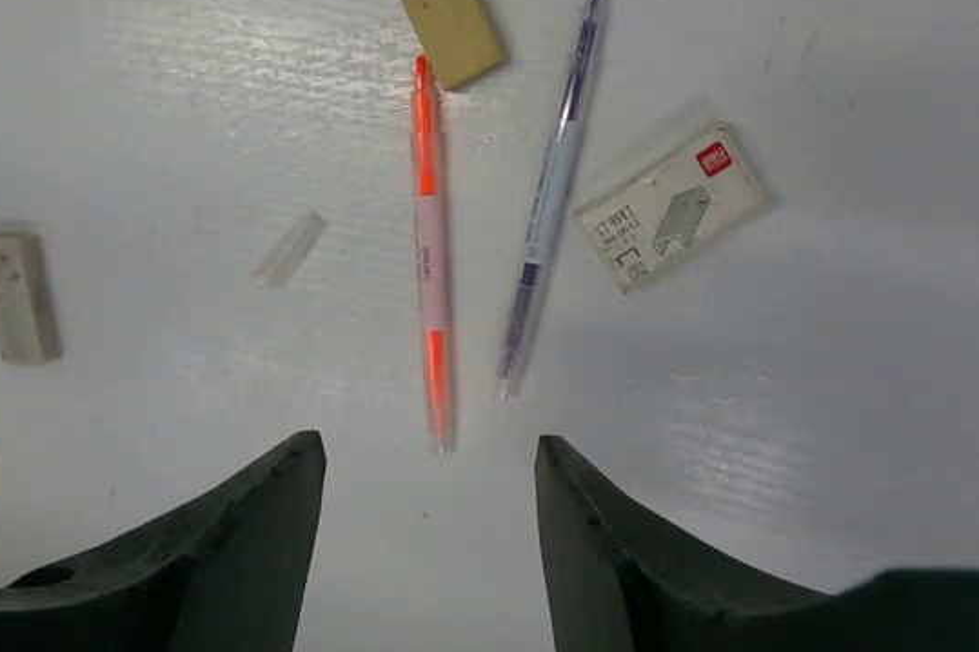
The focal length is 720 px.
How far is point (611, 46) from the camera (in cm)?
22.6
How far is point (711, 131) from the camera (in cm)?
21.6
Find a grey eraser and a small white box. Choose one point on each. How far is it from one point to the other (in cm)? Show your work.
Grey eraser: pixel (11, 264), depth ≈ 28.3 cm
Small white box: pixel (694, 193), depth ≈ 22.1 cm
Gap in the image plane ≈ 25.3 cm
Depth gap = 28.3 − 22.1 = 6.2 cm
Distance = √(gap in the image plane² + depth gap²) = √(25.3² + 6.2²) = 26.0 cm
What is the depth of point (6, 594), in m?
0.07
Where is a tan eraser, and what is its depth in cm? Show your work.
Location: (447, 15)
Opposite edges: (421, 40), (485, 10)
Apparent span = √((485 − 421)² + (40 − 10)²) = 71 px
Actual span ≈ 2.2 cm
Distance from the camera = focal length × actual span ÷ apparent span = 720 × 2.2 ÷ 71 = 22.3 cm
